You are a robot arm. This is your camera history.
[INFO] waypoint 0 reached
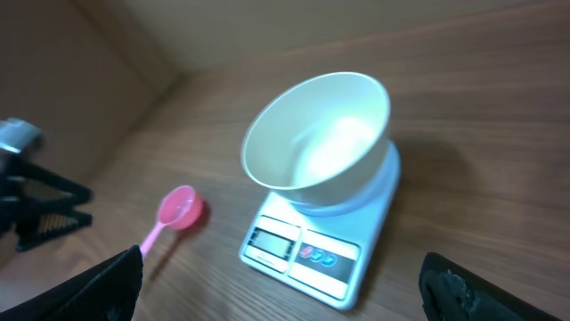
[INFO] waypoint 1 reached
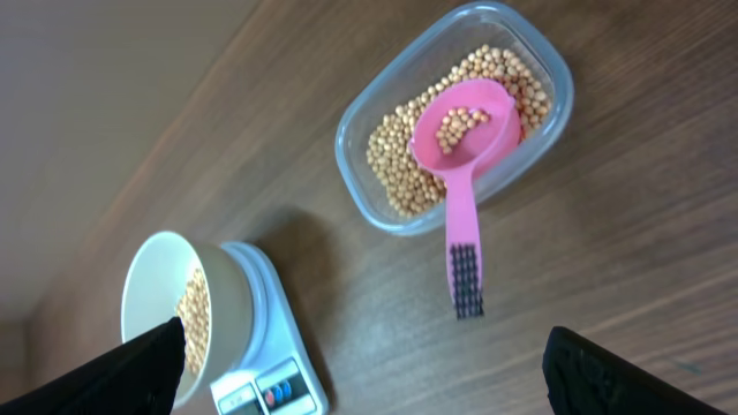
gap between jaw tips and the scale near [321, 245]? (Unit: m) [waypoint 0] 0.222
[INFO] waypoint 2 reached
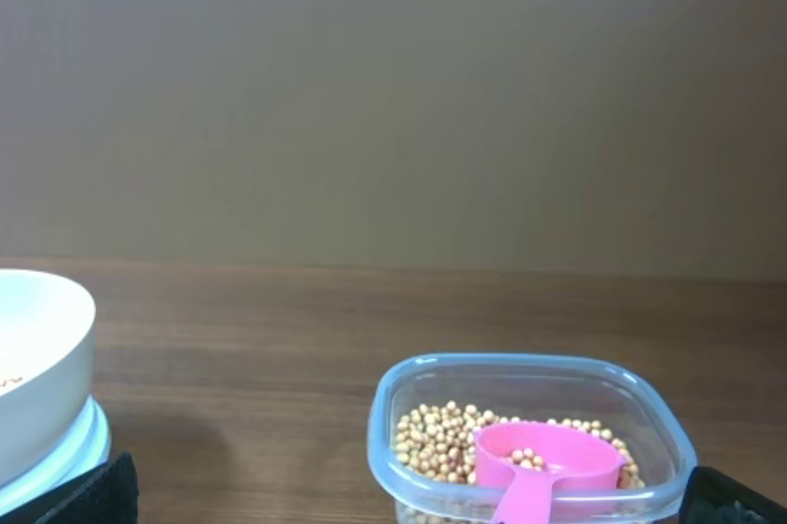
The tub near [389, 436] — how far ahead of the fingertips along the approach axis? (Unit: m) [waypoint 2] 0.155
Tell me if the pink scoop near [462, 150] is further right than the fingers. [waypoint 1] Yes.
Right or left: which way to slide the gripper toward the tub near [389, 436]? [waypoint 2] left
